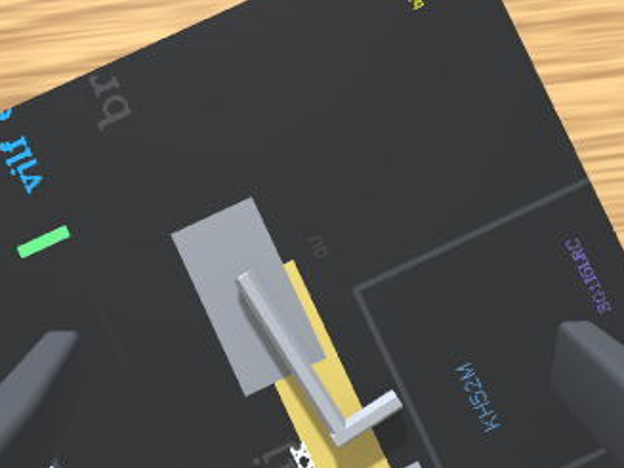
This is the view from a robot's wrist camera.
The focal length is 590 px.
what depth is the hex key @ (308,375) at The camera is 140 mm from the hex key @ (308,375).
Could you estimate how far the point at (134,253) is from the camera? Roughly 142 mm.
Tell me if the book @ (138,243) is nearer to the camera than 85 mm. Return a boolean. False
